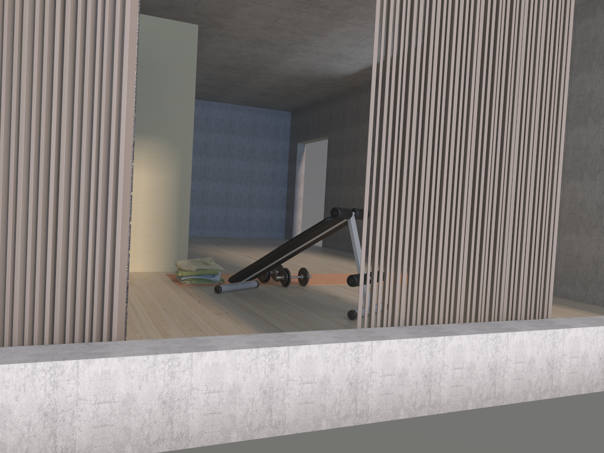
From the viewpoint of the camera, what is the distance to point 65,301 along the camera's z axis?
1717mm

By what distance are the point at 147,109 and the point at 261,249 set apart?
147 inches

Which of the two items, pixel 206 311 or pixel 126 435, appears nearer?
pixel 126 435

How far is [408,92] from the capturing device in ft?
7.16

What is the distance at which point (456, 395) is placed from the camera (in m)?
2.11

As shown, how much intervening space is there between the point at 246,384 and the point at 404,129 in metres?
1.22

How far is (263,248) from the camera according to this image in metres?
8.78

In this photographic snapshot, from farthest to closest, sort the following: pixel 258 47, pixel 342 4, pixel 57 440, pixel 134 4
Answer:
pixel 258 47 → pixel 342 4 → pixel 134 4 → pixel 57 440

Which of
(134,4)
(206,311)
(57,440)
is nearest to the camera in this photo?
(57,440)

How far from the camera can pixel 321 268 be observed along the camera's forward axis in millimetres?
6311

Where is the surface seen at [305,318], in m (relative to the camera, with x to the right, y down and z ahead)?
(0.02, 0.61, 3.48)

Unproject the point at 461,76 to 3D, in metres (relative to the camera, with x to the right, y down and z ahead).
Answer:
(0.70, -0.65, 2.29)

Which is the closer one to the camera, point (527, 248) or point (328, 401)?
point (328, 401)

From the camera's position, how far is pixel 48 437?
1505mm

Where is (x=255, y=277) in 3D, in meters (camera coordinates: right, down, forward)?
(-0.39, 0.43, 4.44)

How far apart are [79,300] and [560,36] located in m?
2.41

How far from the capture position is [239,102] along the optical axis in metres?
10.7

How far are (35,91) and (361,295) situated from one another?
1.38 metres

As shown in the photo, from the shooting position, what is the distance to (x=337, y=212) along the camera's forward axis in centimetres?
359

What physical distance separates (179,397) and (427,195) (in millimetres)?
1290

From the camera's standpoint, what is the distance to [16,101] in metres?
1.61

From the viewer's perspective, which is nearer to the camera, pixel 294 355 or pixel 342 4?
pixel 294 355

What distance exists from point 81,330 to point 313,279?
12.2 feet
